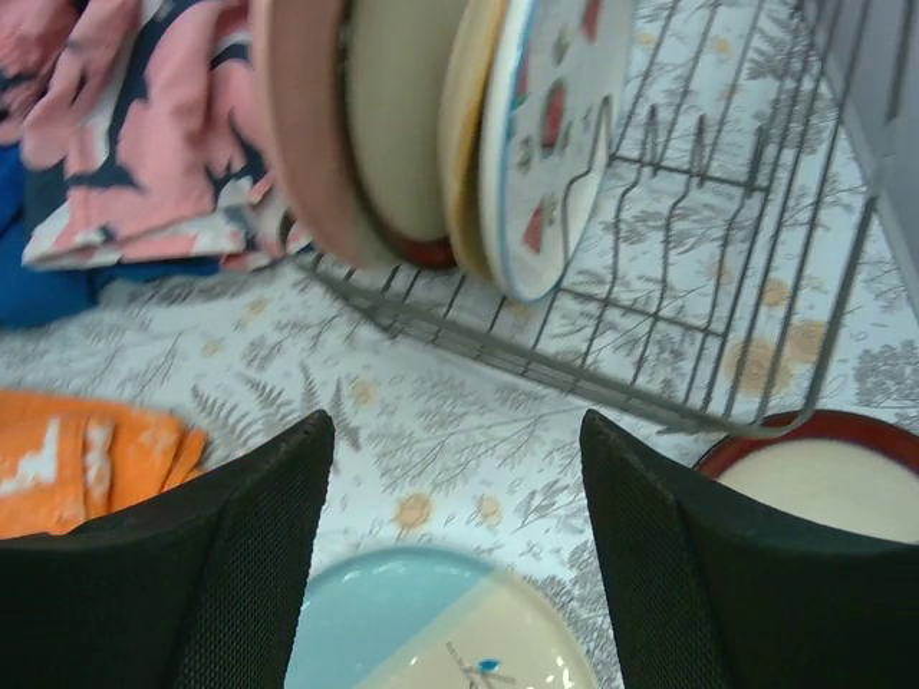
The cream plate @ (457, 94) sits twenty-one centimetres from the camera.
